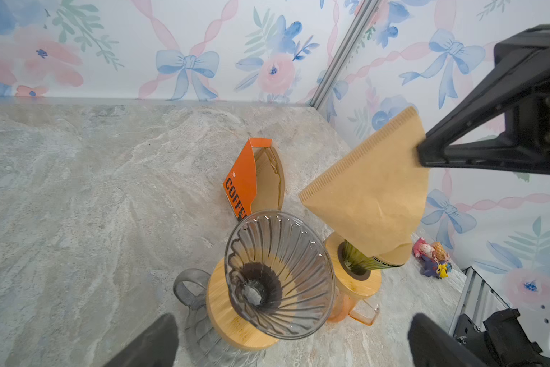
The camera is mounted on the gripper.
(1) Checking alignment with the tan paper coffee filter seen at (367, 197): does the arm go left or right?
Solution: right
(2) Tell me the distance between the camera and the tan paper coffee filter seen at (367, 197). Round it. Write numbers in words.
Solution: nineteen centimetres
